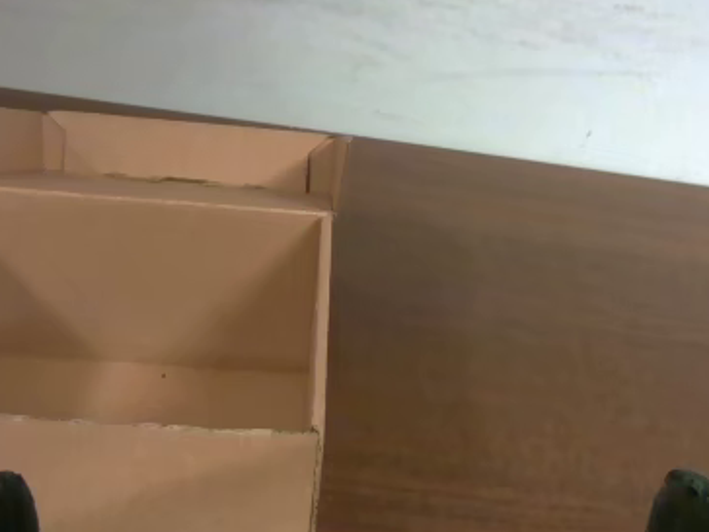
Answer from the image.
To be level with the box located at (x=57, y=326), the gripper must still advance 21.2cm.
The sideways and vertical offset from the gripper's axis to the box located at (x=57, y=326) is 15.2cm to the left and 9.4cm down.
